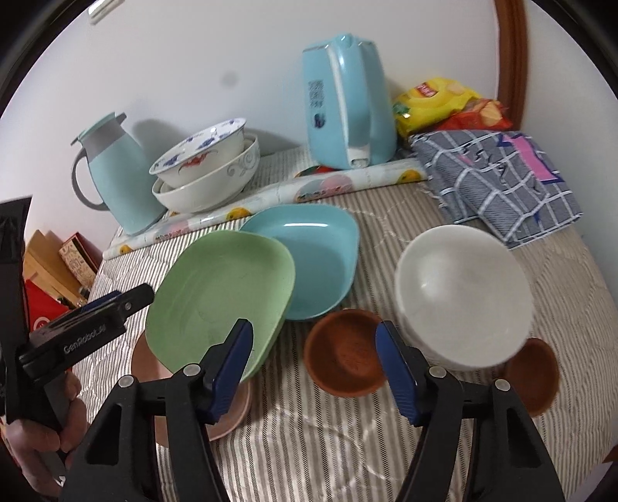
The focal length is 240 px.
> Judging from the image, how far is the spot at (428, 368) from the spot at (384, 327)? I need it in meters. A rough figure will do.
0.03
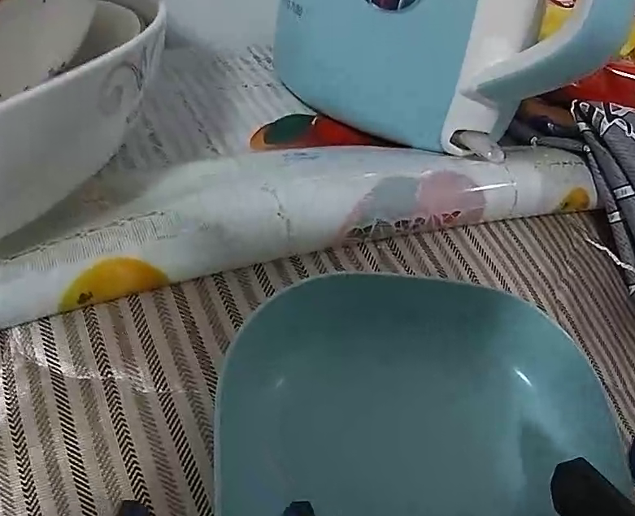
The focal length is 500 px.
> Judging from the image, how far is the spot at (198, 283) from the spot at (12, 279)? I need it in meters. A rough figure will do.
0.06
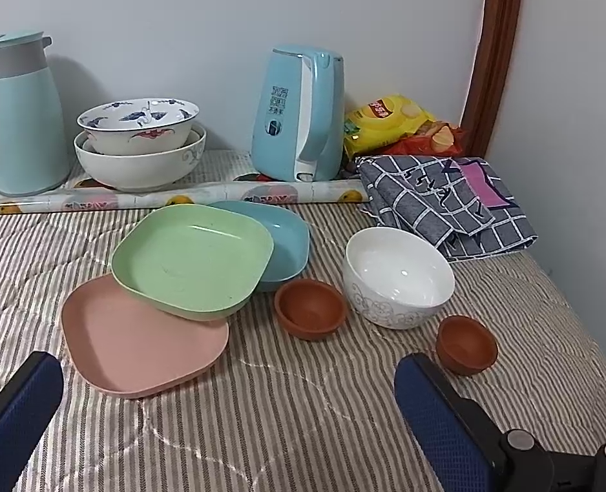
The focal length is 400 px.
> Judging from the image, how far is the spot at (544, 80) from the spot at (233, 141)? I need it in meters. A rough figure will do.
0.62
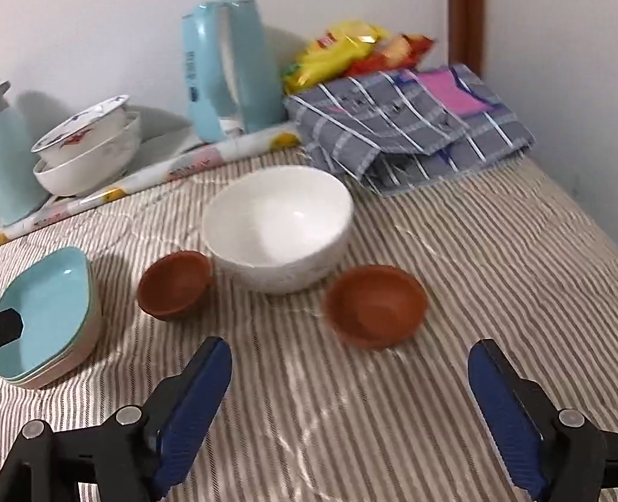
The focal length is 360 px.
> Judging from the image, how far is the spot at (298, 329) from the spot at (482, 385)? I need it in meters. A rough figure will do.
0.19
